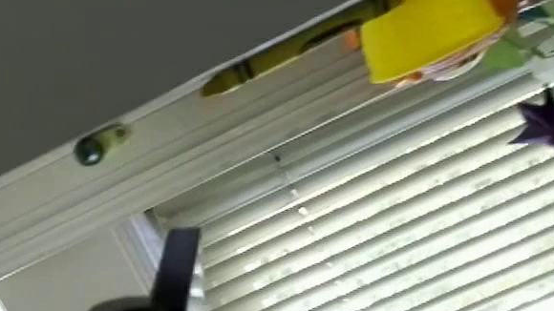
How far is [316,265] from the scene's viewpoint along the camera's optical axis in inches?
26.20

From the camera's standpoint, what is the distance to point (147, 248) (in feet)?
2.084

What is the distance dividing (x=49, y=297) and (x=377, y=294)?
1.004ft

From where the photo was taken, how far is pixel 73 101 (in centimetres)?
16.9

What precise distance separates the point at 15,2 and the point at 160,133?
0.449 metres

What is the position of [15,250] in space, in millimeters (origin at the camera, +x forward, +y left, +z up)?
(623, 235, -85)

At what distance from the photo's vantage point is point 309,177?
0.650 metres

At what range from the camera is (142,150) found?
614mm

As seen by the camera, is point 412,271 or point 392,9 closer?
point 392,9

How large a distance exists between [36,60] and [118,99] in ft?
0.071

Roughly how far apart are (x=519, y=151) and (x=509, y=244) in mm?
89

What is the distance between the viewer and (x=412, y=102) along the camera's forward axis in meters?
0.634

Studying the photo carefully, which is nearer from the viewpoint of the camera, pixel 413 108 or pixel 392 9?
pixel 392 9

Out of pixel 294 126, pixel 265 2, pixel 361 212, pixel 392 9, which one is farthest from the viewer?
pixel 361 212

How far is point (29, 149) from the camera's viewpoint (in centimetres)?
17.1

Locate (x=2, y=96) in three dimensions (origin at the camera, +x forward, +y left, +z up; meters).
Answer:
(0.169, 0.067, 0.014)

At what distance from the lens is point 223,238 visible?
66.3cm
